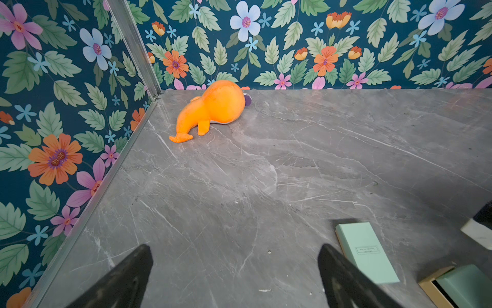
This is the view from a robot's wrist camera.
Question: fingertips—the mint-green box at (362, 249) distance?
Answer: About 0.271 meters

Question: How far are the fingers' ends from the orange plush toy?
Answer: About 0.385 meters

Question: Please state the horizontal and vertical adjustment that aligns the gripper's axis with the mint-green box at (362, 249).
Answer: 0.192 meters to the right, then 0.153 meters down

